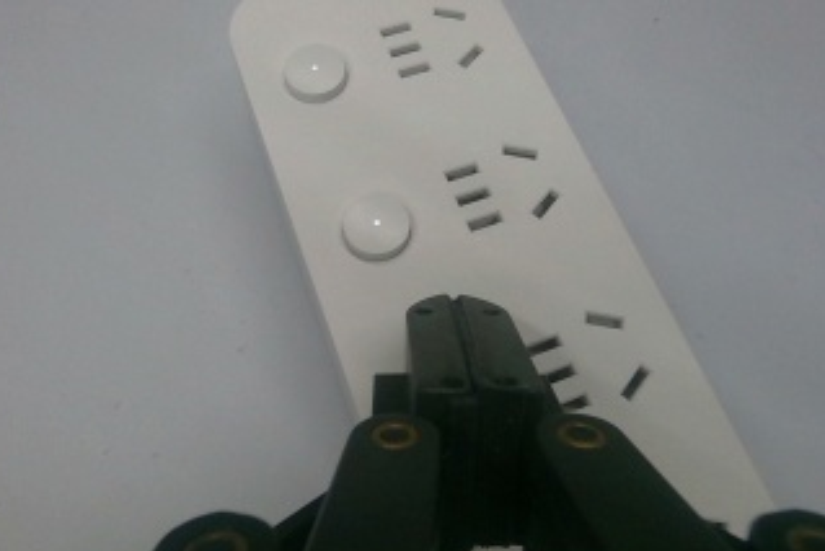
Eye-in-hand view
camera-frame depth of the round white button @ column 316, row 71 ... 129 mm
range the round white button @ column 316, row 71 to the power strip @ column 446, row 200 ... 43 mm
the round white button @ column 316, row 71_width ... 14 mm
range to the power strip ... 121 mm
